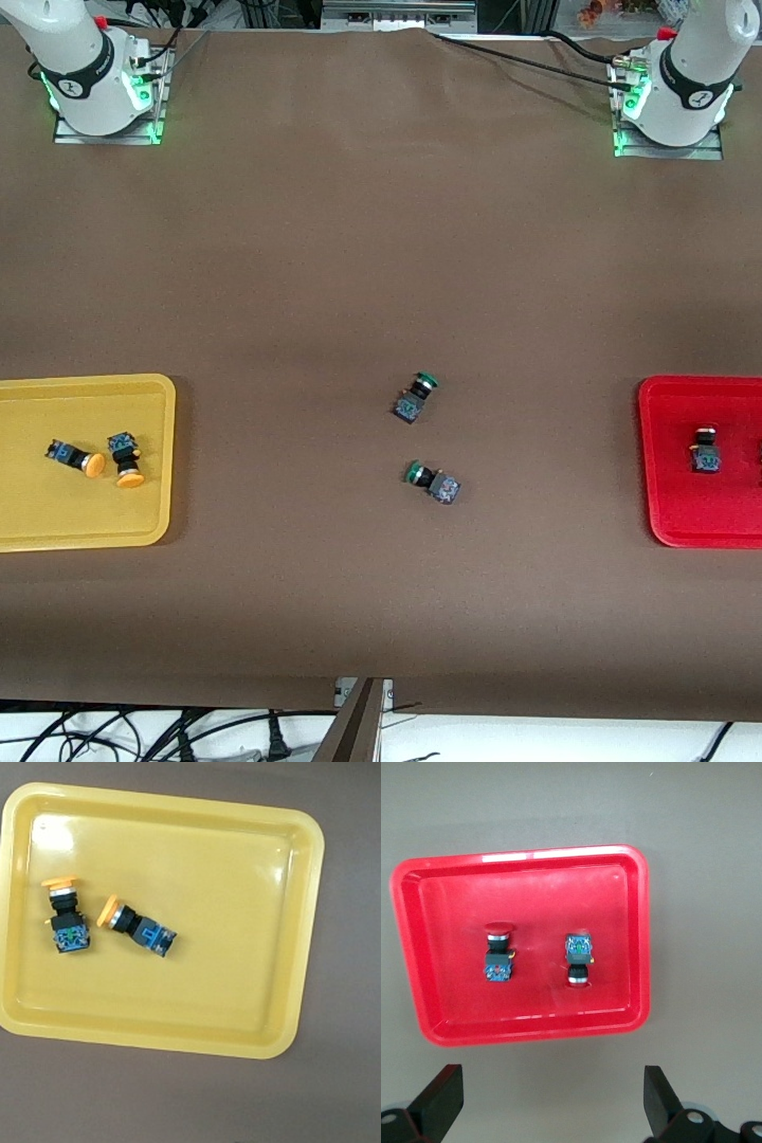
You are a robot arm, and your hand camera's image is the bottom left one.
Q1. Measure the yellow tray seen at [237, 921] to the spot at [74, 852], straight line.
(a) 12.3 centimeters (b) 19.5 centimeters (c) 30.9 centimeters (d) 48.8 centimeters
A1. (b) 19.5 centimeters

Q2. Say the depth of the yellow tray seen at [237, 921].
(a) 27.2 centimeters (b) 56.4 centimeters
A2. (b) 56.4 centimeters

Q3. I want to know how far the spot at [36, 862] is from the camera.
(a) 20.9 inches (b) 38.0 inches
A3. (a) 20.9 inches

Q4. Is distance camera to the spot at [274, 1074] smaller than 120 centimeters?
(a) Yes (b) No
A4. (a) Yes

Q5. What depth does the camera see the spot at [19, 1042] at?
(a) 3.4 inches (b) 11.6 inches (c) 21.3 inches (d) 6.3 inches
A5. (c) 21.3 inches

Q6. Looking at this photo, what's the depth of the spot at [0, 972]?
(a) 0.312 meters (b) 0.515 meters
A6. (b) 0.515 meters

